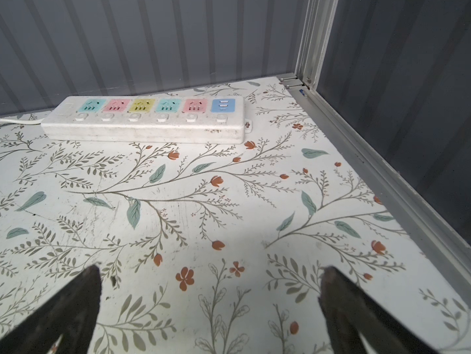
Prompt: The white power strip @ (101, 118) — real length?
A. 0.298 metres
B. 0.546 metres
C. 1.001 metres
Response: A

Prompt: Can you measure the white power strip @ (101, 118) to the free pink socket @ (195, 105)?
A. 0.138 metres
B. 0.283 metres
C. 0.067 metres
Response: A

